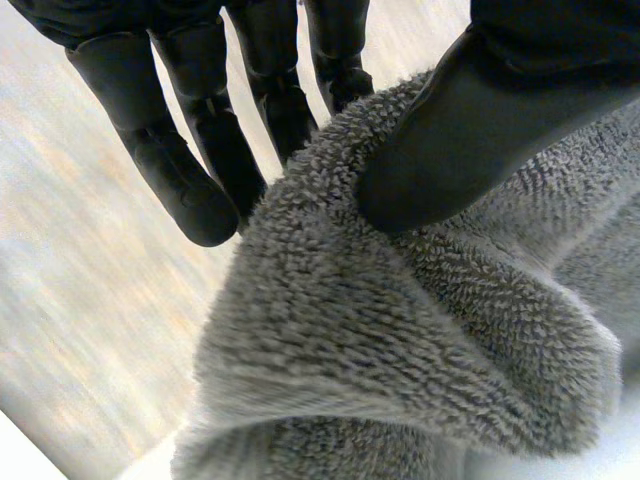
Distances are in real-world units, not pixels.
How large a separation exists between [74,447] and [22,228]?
13.32 inches

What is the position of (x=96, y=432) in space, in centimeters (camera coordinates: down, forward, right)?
(29.1, 59.8, -34.5)

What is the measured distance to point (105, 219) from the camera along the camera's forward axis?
1.848ft

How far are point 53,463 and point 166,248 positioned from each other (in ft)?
1.181

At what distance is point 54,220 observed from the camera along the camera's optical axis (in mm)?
542

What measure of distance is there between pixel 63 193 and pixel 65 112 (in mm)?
109

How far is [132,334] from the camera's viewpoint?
0.597 m

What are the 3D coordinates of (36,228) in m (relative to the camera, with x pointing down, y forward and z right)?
(-0.020, 0.535, -0.391)

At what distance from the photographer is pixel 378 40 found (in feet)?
2.189

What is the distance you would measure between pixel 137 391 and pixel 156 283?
174 millimetres

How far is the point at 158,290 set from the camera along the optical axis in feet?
1.972

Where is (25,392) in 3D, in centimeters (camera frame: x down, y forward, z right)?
(21.5, 56.1, -42.6)

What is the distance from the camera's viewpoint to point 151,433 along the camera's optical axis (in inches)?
24.43

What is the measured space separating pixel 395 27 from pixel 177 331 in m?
0.625

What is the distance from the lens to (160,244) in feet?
1.949

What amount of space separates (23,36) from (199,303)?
424mm

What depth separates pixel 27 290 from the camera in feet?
1.782

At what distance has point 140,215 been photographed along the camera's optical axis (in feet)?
1.900
